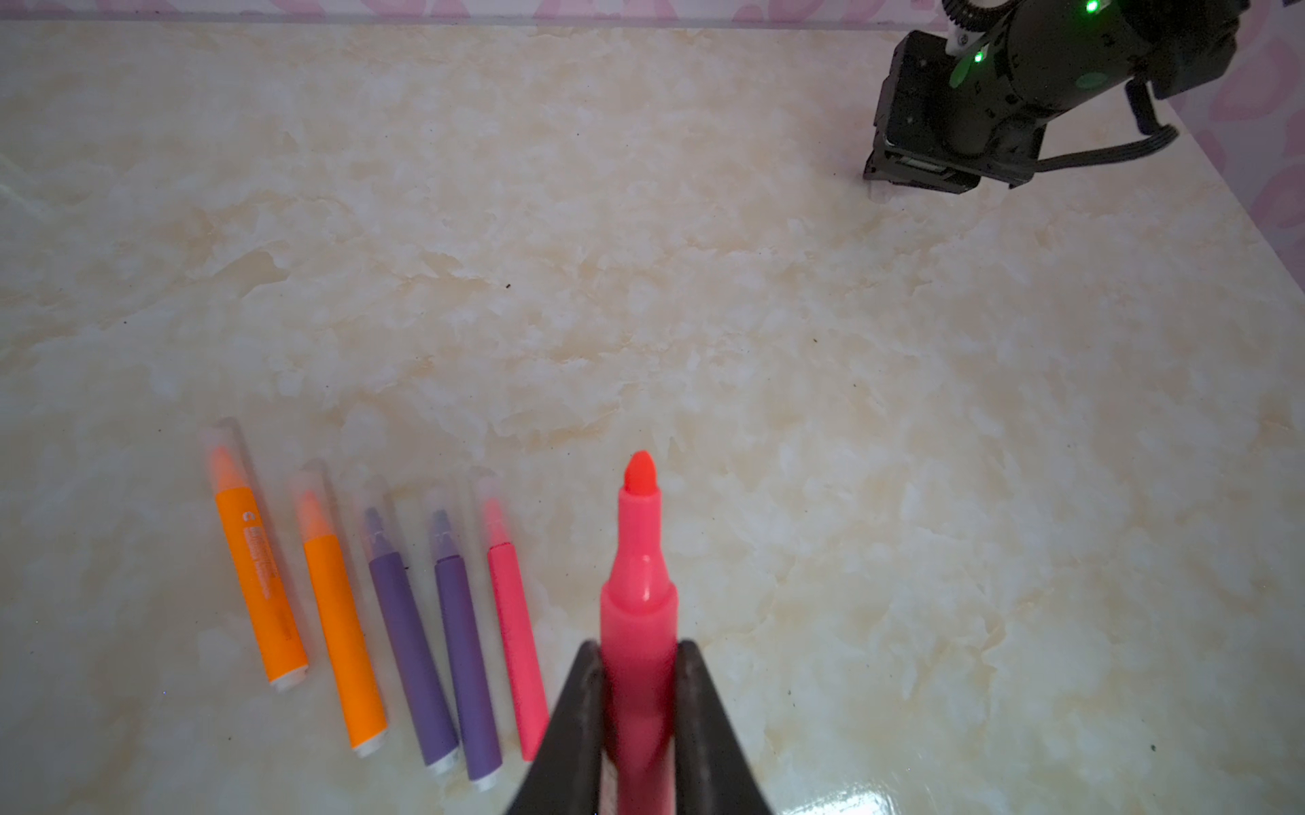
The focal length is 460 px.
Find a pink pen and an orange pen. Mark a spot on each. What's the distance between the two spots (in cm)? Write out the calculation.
Pink pen: pixel (505, 572), depth: about 23.9 cm
Orange pen: pixel (238, 507), depth: about 23.2 cm
Offset across the image: about 13.8 cm
Depth offset = 23.9 - 23.2 = 0.7 cm
Distance = sqrt(offset across the image^2 + depth offset^2) = sqrt(13.8^2 + 0.7^2) = 13.8 cm
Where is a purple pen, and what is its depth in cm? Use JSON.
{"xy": [432, 722], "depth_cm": 21.2}
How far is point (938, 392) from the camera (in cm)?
32.3
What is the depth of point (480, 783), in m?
0.209
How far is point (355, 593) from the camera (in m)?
0.236
